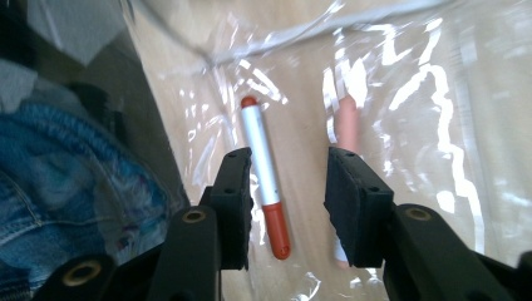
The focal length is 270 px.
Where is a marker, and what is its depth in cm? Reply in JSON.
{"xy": [272, 206], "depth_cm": 22.2}
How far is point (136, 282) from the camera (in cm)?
6.2
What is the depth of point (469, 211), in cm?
21.2
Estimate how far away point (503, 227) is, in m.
0.209
